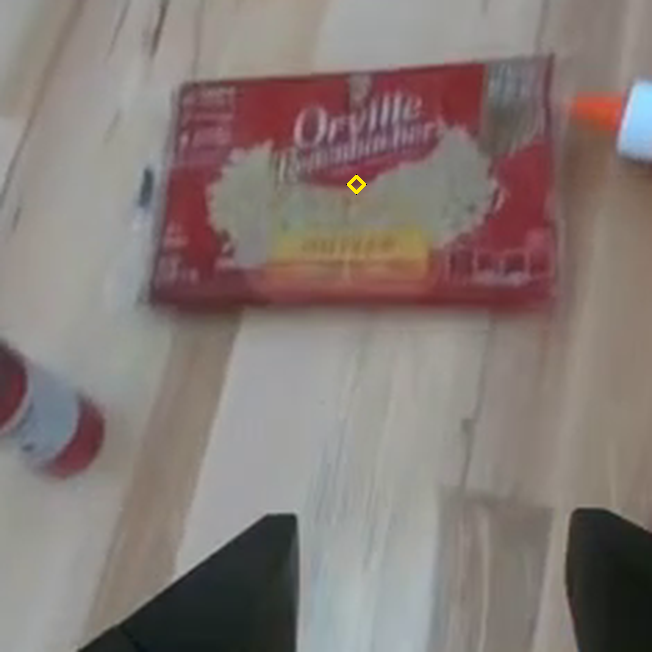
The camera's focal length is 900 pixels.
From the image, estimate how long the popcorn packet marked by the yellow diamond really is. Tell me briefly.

About 15.8 centimeters.

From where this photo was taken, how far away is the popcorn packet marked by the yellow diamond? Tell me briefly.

Roughly 35.3 centimeters from the viewpoint.

